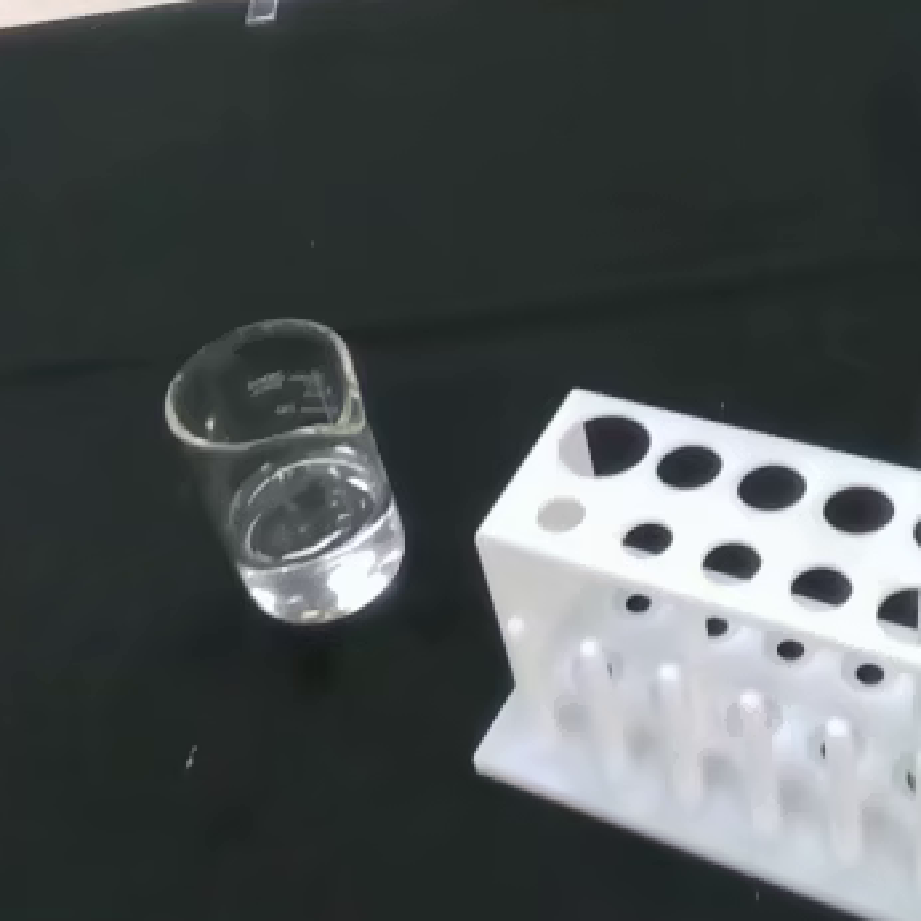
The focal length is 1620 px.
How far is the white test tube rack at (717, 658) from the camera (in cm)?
49.8
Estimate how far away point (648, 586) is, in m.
0.493
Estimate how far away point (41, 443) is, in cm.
72.4
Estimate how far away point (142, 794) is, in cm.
57.2
